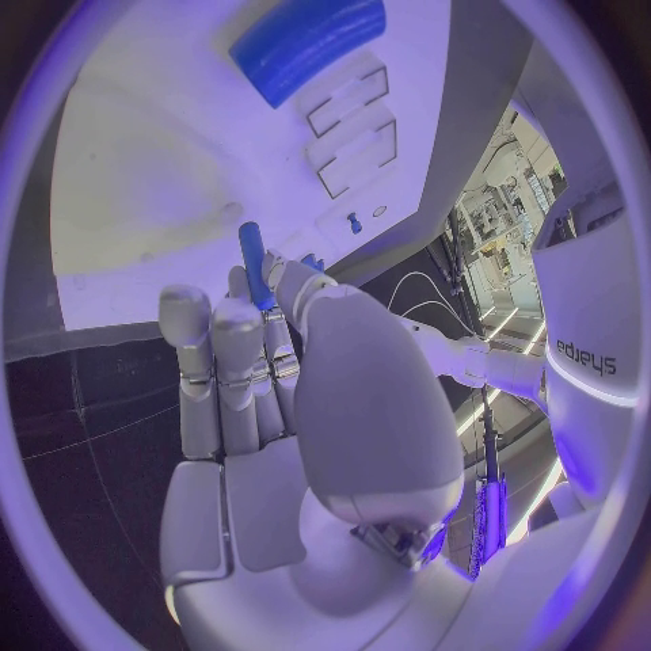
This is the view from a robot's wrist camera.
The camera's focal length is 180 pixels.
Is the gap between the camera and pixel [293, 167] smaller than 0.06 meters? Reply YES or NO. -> NO
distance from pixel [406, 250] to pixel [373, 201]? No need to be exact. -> 0.39 meters
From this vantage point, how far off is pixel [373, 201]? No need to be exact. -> 0.21 meters
